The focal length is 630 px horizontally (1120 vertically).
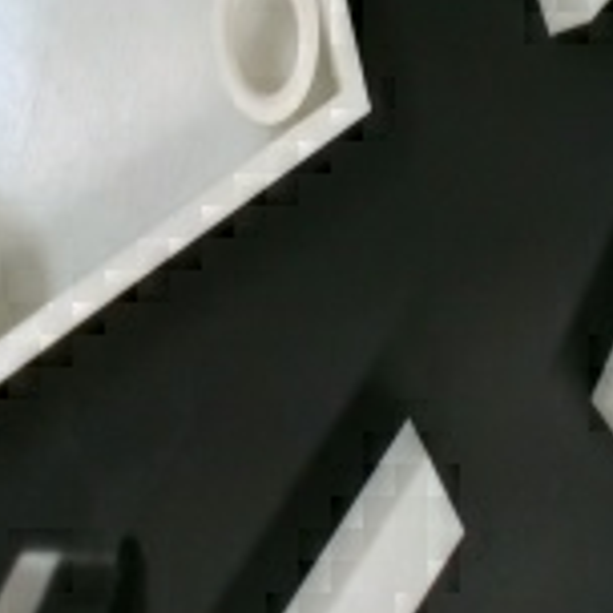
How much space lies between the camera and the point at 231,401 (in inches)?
9.29

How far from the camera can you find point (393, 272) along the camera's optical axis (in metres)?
0.236

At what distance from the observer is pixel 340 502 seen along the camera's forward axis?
24.1 centimetres

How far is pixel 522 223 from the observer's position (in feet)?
0.781

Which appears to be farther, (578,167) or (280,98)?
(578,167)

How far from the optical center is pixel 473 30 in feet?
0.757

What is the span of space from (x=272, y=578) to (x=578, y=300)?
0.133 m

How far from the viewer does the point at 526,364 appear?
0.796 feet

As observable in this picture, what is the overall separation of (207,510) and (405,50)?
119 mm

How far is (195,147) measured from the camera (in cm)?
22.5

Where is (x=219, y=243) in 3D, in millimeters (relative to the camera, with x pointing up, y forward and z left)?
(13, 231, 31)

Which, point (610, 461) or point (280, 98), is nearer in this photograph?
point (280, 98)

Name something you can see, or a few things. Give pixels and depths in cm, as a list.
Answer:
- long white bar [356,586]: 21.5 cm

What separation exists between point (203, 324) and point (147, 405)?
0.025 meters

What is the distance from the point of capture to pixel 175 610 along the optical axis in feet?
0.790

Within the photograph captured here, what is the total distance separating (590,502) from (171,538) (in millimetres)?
163

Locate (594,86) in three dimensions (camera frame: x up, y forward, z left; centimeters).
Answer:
(4.8, 23.5, -11.1)
